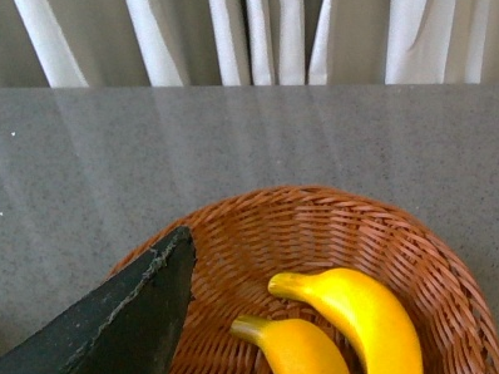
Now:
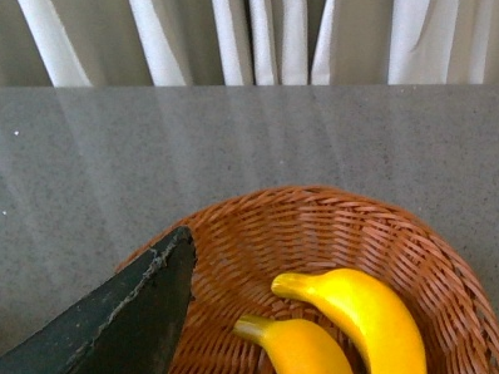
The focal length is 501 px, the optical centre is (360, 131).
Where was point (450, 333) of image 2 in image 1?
[447, 332]
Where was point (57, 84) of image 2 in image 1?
[54, 85]
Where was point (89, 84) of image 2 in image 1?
[86, 85]
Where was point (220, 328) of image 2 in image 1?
[216, 327]
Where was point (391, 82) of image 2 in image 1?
[388, 81]
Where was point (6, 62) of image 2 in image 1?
[3, 62]
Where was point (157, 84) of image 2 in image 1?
[154, 85]
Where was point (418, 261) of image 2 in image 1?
[414, 260]
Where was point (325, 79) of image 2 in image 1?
[322, 79]
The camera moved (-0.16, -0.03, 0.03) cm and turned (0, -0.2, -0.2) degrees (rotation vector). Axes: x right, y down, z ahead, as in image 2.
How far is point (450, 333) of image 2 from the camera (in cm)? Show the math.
Match in image 1: (447, 332)
Lens distortion: small
Corrected for the turn = (447, 332) rotated by (0, 0.2, 0.2) degrees = (448, 332)
Disparity in x = 448 - 450 = -2 px, too small to triangulate
Depth ≈ 29.2 cm
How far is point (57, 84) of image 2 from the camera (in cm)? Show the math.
Match in image 1: (54, 85)
Lens distortion: small
Corrected for the turn = (54, 85) rotated by (0, 0.2, 0.2) degrees = (57, 84)
Disparity in x = 57 - 57 = 0 px, too small to triangulate
Depth ≈ 67.3 cm
